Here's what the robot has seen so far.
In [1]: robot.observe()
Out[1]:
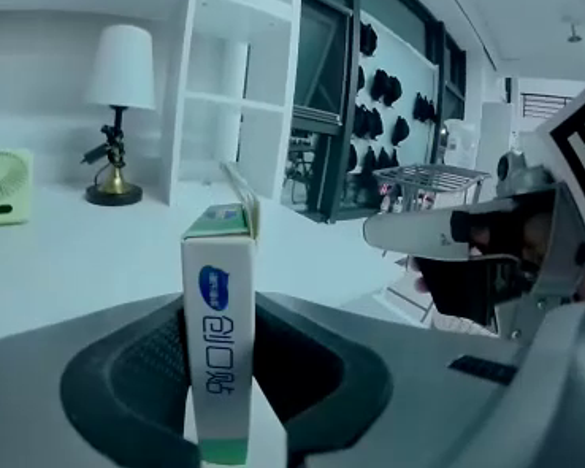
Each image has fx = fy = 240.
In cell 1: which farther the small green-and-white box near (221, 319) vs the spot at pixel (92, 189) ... the spot at pixel (92, 189)
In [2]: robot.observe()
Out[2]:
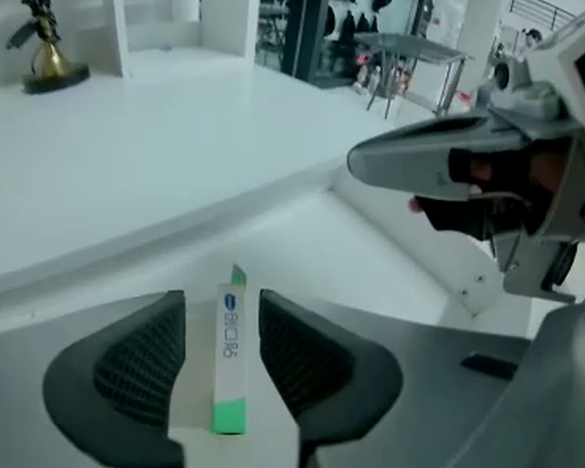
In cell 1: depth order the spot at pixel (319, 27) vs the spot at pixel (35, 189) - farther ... the spot at pixel (319, 27)
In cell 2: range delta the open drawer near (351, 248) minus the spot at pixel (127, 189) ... 7.6 inches
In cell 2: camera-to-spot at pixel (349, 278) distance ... 12.3 inches
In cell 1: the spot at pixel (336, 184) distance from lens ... 65.7 inches
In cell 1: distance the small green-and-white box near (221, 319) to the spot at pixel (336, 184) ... 65.2 inches
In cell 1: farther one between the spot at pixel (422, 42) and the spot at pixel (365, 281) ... the spot at pixel (422, 42)
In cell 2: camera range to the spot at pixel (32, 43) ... 8.6 inches
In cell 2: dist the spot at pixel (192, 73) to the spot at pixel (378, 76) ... 72.6 inches
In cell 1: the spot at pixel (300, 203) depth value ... 70.7 inches
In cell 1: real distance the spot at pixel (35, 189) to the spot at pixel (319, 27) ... 70.3 inches
